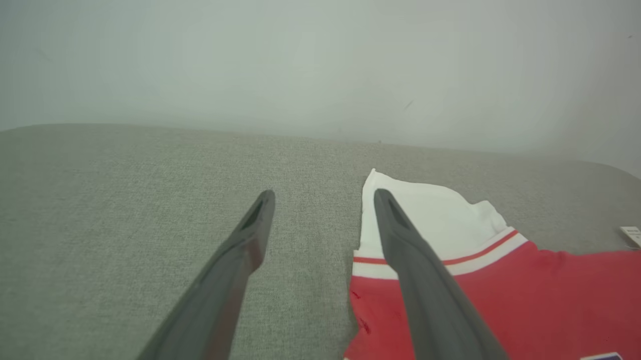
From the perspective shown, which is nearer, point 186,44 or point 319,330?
point 319,330

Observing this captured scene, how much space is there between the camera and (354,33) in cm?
36.1

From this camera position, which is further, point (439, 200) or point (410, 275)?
point (439, 200)

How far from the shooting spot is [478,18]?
1.187 ft

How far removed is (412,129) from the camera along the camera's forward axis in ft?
1.614

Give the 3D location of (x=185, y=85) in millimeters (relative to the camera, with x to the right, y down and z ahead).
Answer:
(-216, -169, 381)

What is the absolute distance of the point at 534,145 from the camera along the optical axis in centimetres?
55.9

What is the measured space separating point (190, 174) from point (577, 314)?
0.349 metres

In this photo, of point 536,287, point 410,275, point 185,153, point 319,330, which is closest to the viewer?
point 410,275

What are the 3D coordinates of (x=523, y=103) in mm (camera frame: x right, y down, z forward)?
(413, -179, 478)

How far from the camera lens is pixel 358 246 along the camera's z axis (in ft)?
0.650

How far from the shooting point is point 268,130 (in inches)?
17.95

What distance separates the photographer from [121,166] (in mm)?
228

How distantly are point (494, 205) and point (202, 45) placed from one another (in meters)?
0.444

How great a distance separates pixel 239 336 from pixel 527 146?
0.708 m

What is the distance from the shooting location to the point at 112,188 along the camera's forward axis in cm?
20.6

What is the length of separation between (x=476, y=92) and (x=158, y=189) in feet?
1.751

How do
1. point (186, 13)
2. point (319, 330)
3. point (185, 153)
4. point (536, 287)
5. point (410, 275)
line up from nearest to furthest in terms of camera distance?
1. point (410, 275)
2. point (319, 330)
3. point (536, 287)
4. point (185, 153)
5. point (186, 13)

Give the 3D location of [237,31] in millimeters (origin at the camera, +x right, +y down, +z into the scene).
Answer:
(-119, -230, 341)

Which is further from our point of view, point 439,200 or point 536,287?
point 439,200

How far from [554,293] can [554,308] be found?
0.012 meters

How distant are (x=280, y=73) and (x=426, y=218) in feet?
1.032

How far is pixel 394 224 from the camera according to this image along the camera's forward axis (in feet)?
0.286
